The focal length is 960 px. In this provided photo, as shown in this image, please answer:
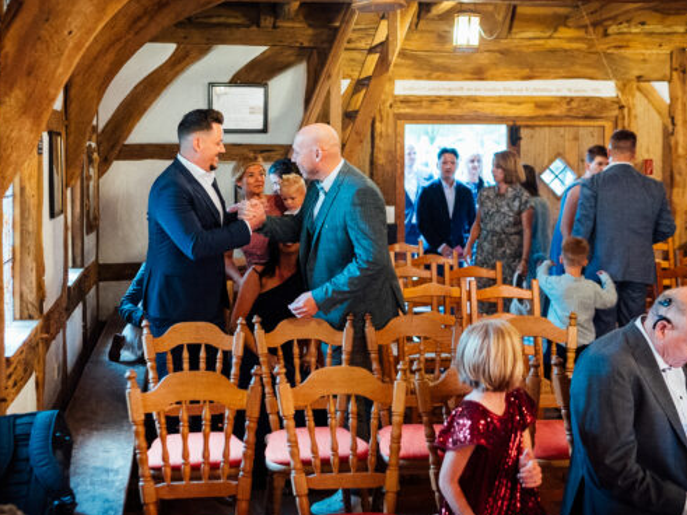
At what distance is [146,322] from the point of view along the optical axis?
3935mm

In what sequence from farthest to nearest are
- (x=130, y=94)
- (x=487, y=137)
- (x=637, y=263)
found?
(x=487, y=137) → (x=130, y=94) → (x=637, y=263)

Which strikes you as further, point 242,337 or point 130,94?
point 130,94

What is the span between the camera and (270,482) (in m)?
3.94

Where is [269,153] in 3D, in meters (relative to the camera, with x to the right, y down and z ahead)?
(-0.70, -0.98, 8.97)

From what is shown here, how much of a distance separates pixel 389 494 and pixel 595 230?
339 cm

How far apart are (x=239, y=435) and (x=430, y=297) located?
1.71m

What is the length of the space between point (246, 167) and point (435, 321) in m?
1.53

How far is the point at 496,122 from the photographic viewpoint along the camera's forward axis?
10.2m

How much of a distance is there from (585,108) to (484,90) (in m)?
1.11

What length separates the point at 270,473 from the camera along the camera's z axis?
387 cm

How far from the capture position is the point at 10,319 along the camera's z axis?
188 inches

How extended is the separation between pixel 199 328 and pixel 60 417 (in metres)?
0.82

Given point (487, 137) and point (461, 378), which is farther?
point (487, 137)

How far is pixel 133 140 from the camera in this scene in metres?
8.87

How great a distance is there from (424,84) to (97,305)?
405cm

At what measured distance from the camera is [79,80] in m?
6.41

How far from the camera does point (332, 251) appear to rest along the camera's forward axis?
171 inches

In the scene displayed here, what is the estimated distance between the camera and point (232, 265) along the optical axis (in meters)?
5.22

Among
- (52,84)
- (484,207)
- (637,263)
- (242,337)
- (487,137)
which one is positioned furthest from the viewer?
(487,137)

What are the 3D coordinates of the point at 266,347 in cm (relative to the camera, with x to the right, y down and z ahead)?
(-33, 38, 404)

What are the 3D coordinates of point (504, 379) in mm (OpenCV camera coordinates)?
(456, 347, 2713)

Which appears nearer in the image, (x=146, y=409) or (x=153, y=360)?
(x=146, y=409)
